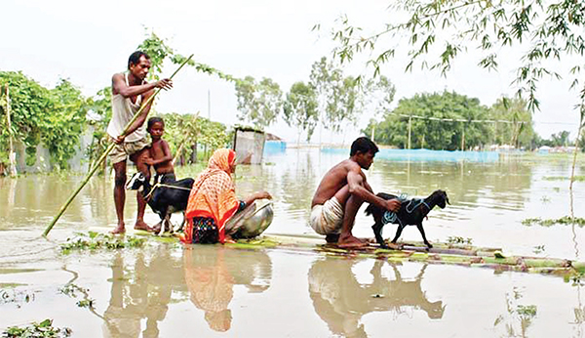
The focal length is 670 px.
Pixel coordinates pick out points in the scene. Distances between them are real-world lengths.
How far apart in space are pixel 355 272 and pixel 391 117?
6817 centimetres

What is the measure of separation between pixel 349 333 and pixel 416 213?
268 centimetres

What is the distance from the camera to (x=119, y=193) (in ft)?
23.9

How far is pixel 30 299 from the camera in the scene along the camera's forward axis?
434cm

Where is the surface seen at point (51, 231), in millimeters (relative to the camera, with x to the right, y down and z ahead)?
(-2619, 672, 7281)

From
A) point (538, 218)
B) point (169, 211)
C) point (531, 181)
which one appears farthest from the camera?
point (531, 181)

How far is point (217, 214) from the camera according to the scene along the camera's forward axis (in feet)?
21.7

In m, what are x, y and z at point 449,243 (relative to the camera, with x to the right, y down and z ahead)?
(1.59, 0.75, 6.76)

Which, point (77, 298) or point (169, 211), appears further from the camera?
point (169, 211)

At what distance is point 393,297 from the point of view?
4.63m

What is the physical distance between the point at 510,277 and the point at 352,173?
1809 mm

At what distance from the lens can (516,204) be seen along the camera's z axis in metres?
12.1

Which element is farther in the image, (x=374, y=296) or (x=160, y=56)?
(x=160, y=56)

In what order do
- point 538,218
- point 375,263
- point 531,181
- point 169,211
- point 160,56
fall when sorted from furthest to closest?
point 531,181 → point 160,56 → point 538,218 → point 169,211 → point 375,263

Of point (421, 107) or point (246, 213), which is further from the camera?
point (421, 107)

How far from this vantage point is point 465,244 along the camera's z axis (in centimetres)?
697

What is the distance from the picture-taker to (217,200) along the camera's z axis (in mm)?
6637

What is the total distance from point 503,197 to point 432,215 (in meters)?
4.08

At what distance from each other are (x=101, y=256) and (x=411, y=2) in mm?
3867

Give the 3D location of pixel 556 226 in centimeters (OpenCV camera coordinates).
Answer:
(358, 77, 911)

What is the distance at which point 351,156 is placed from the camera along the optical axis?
6.72 metres

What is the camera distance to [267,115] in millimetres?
73500

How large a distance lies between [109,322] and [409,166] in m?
27.3
